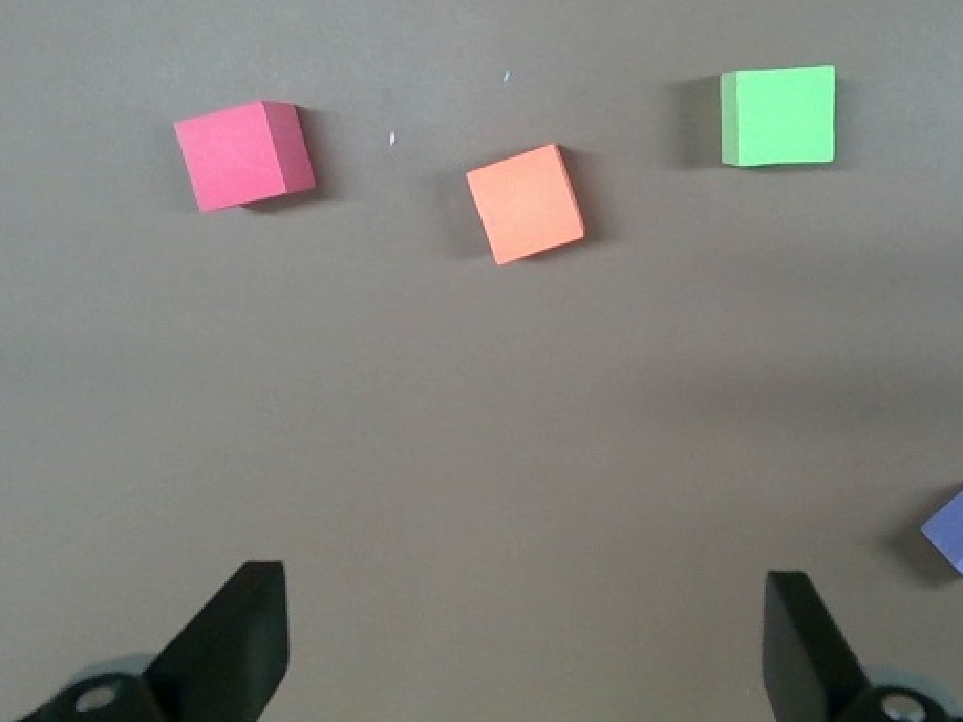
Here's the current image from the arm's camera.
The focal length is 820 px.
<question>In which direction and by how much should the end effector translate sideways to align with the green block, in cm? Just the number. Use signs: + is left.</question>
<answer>-13.5</answer>
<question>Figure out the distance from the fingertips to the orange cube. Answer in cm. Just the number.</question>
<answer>37.4</answer>
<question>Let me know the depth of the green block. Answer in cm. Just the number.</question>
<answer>50.8</answer>
